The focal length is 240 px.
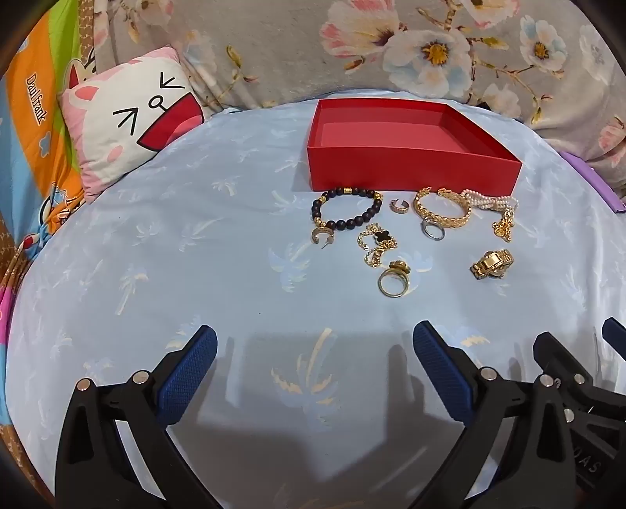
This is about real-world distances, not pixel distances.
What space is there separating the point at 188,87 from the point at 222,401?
657mm

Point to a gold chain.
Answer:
(504, 229)

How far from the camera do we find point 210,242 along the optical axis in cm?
20.1

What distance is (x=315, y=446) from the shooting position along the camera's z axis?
0.299 ft

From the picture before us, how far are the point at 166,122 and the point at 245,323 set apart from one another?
1.690 feet

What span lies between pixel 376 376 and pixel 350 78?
59.9 cm

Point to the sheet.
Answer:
[157,255]

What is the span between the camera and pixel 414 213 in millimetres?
205

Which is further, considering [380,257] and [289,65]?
[289,65]

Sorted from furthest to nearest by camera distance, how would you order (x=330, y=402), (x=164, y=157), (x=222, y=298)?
(x=164, y=157) → (x=222, y=298) → (x=330, y=402)

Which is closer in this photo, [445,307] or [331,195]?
[445,307]

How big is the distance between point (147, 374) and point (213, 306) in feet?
0.30

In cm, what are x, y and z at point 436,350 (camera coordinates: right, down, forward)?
(5.0, 3.9, 8.3)

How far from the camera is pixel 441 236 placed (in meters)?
0.18

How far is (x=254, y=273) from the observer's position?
0.566 ft

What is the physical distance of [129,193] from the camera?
0.31m

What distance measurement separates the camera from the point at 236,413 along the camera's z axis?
4.12 inches

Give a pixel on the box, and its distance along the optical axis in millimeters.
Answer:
(411, 172), 213 millimeters

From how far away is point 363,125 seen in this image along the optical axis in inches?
14.72

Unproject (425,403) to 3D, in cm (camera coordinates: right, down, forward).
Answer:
(5.9, 7.8, 9.9)
